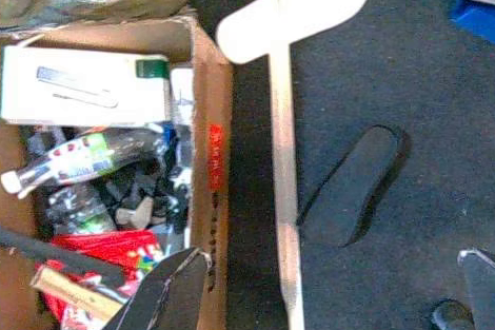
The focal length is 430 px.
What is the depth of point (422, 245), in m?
0.688
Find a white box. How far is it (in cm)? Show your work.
Position in the image: (53, 86)
Edge pixels: (84, 126), (88, 50)
Size in the image = √((88 − 84)² + (126 − 50)²) = 76 px
True size ≈ 11.3 cm
Distance = focal length × true size ÷ size in the image = 430 × 11.3 ÷ 76 = 63.9 cm
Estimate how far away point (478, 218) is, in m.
0.681
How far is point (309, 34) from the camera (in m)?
0.716
